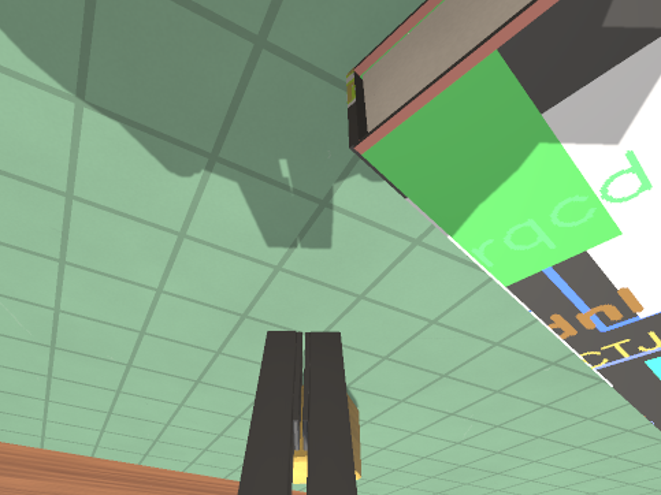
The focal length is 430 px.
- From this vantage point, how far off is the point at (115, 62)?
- 85 millimeters
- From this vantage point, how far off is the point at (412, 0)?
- 78 millimeters
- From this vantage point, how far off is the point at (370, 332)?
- 157 millimeters
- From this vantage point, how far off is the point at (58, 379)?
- 187 millimeters
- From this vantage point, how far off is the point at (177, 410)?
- 211 millimeters
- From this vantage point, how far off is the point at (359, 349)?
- 165 millimeters
